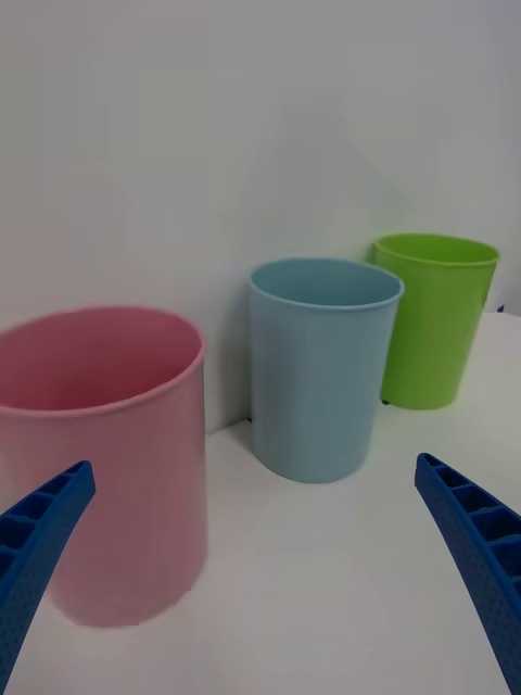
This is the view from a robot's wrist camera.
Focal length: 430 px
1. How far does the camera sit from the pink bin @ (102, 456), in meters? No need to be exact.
0.26 meters
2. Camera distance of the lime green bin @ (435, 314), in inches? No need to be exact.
22 inches
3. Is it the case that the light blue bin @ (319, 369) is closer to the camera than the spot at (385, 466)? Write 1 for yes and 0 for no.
1
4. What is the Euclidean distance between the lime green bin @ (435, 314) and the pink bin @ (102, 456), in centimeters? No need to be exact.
45 centimeters
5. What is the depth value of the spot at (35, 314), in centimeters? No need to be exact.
38 centimeters
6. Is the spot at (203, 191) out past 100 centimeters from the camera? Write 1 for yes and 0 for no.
0
